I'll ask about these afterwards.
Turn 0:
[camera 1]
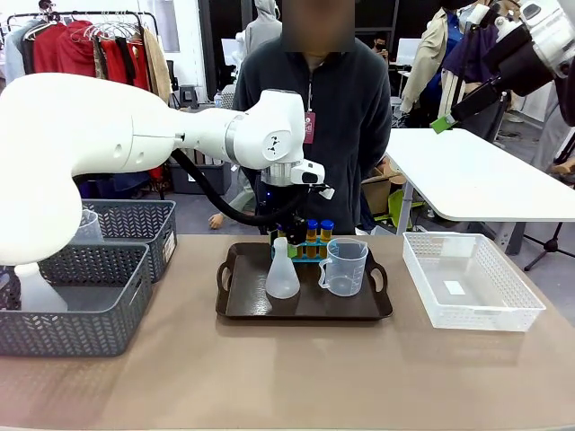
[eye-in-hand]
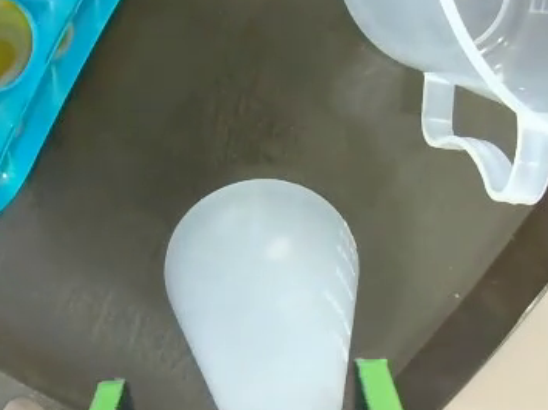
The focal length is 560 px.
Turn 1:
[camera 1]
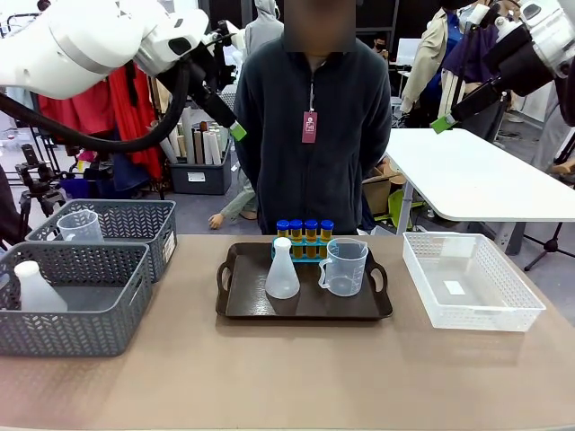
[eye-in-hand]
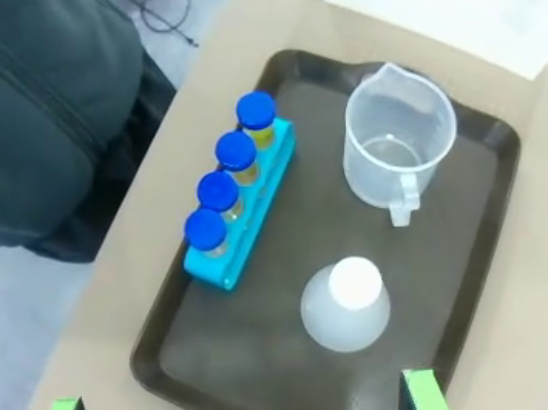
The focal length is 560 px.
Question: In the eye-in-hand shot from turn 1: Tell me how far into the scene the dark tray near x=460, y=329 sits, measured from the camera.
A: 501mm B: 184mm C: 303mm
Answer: A: 501mm

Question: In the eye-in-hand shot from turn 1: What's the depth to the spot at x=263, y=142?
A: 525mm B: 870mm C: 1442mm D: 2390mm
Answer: A: 525mm

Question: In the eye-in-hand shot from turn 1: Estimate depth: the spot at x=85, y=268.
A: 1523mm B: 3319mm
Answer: A: 1523mm

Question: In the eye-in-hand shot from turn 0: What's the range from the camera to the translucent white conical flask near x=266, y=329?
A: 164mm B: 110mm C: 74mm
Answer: A: 164mm

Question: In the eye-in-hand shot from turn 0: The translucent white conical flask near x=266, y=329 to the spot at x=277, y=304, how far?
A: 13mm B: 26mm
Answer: A: 13mm

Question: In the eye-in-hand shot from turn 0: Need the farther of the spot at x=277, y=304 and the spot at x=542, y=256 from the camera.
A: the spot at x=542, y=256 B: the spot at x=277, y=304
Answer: A: the spot at x=542, y=256

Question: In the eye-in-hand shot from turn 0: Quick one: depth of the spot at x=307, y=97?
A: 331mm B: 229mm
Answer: B: 229mm

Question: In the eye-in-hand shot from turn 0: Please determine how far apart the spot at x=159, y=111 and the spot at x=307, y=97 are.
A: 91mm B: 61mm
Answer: B: 61mm

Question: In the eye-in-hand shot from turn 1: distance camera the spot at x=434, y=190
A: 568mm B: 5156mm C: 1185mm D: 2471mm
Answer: A: 568mm

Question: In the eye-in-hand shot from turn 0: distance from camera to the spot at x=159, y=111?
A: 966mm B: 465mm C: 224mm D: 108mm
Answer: C: 224mm

